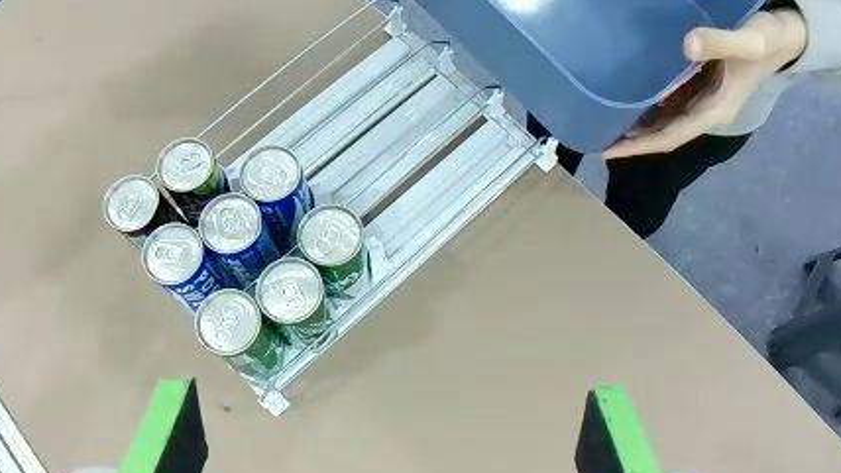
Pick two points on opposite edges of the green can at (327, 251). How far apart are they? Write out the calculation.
True size: about 5.0 cm
Endpoints: (301, 251), (366, 251)
Size in the image = 366 - 301 = 65 px
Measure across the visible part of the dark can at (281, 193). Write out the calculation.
True size: about 4.3 cm
Endpoints: (260, 207), (305, 179)
Size in the image = sqrt((305 - 260)^2 + (207 - 179)^2) = 53 px
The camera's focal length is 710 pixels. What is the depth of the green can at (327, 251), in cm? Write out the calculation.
Depth = focal length * true size / size in the image = 710 * 5.0 / 65 = 54.6 cm
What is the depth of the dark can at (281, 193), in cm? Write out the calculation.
Depth = focal length * true size / size in the image = 710 * 4.3 / 53 = 57.6 cm
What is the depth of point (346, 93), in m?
0.750
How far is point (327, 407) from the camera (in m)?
0.634
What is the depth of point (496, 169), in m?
0.709
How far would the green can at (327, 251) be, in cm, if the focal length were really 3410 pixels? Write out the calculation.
Depth = focal length * true size / size in the image = 3410 * 5.0 / 65 = 262.3 cm
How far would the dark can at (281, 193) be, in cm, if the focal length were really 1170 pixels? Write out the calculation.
Depth = focal length * true size / size in the image = 1170 * 4.3 / 53 = 94.9 cm
